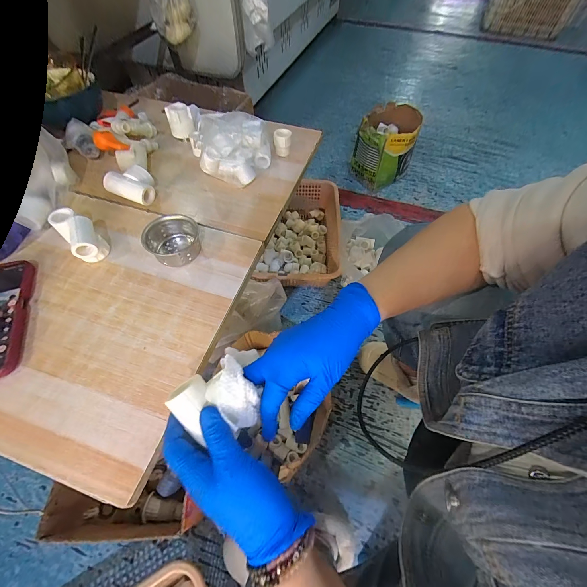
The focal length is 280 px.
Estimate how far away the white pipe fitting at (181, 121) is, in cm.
55.4
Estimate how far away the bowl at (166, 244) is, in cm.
41.2
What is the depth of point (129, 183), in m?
0.45
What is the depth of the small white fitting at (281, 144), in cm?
56.2
